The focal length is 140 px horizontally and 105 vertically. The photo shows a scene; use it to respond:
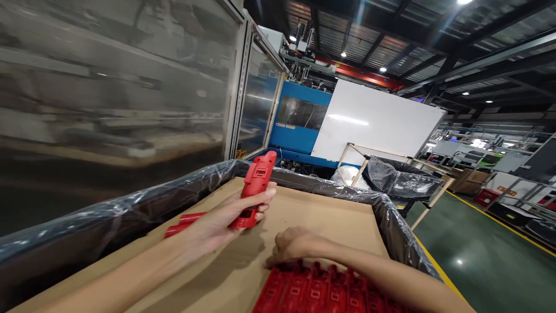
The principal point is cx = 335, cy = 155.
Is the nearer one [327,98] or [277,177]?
[277,177]

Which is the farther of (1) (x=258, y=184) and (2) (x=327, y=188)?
(2) (x=327, y=188)

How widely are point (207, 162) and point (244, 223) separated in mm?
734

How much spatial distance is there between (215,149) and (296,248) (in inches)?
30.95

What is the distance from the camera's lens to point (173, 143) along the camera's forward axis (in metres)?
0.614

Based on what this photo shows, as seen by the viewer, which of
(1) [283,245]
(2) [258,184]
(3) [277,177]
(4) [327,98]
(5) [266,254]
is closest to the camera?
(2) [258,184]

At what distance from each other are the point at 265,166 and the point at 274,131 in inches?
57.60

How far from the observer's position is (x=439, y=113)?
1.560 meters

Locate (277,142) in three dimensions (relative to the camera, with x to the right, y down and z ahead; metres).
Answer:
(-0.688, -0.204, 1.694)

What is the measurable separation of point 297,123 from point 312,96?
1.347 ft

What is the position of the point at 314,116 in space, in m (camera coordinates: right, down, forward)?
(-0.233, -0.577, 1.594)

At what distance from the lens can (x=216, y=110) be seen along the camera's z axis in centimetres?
103.5

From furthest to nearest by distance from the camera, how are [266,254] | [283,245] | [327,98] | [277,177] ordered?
[327,98] > [277,177] > [266,254] > [283,245]

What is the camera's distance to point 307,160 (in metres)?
1.690

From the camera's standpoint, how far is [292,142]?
1.635m

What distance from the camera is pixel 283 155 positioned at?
1713 millimetres

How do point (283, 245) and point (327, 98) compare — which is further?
point (327, 98)

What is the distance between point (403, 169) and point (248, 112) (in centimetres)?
196.0

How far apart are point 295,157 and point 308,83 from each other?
1.228 metres

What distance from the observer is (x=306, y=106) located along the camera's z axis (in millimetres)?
1593

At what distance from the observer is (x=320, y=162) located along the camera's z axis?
1709 mm

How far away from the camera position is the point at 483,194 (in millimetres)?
4678

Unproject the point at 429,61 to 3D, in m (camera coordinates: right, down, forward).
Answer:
(5.001, -6.548, 7.449)
